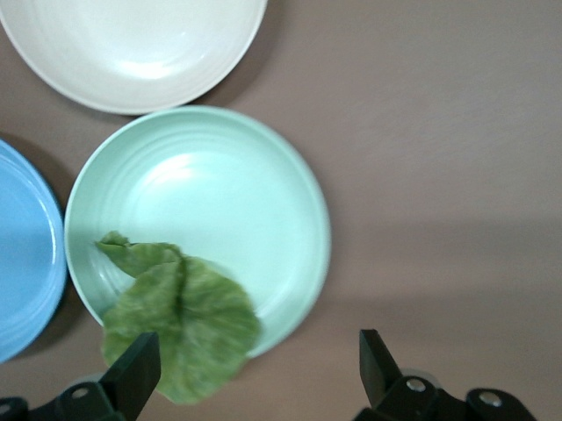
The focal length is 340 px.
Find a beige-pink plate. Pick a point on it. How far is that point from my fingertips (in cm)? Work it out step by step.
Where the fingertips would meet: at (260, 335), depth ~ 16.4 cm
Beige-pink plate: at (132, 44), depth ~ 26.7 cm
Ahead = object depth - fingertip depth = 26.7 - 16.4 = 10.3 cm
Right of the fingertips ~ -10.9 cm
Down from the fingertips ~ -19.3 cm
Distance = sqrt(ahead**2 + right**2 + down**2) = sqrt(10.3**2 + (-10.9)**2 + (-19.3)**2) = 24.4 cm
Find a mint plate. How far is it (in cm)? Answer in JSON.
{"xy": [247, 202], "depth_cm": 27.1}
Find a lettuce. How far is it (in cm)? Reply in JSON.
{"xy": [181, 320], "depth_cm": 27.3}
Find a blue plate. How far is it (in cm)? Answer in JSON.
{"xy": [23, 263], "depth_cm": 27.9}
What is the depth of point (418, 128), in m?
0.273
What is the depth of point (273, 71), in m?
0.268
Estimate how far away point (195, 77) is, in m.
0.260
